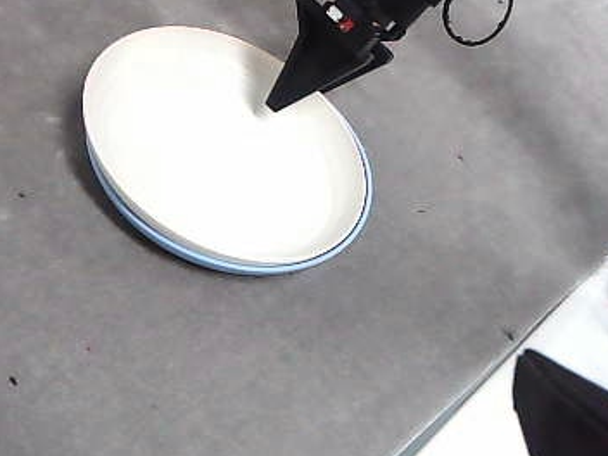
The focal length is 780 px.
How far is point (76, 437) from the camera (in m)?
0.398
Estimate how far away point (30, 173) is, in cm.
49.4
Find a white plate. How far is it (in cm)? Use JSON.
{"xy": [246, 185], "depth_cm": 52.4}
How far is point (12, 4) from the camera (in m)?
0.591
